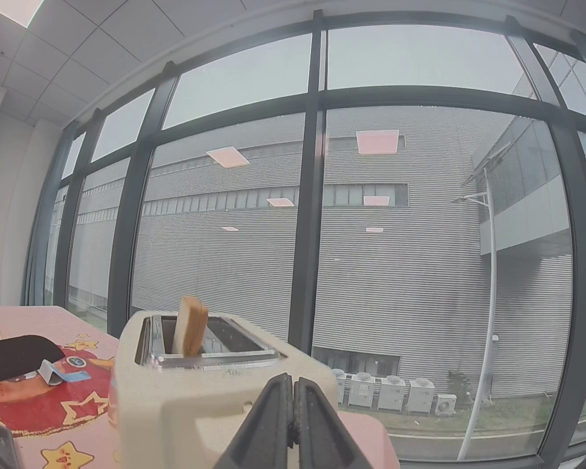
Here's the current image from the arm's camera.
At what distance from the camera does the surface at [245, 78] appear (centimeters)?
154.0 centimetres

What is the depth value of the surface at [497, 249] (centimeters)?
80.0 centimetres

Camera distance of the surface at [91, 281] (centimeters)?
174.9 centimetres

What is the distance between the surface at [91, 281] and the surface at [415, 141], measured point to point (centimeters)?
277.4 centimetres

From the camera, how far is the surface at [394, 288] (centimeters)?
93.9 centimetres

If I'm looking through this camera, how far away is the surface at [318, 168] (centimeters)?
112.6 centimetres

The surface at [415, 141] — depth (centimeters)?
103.7 centimetres

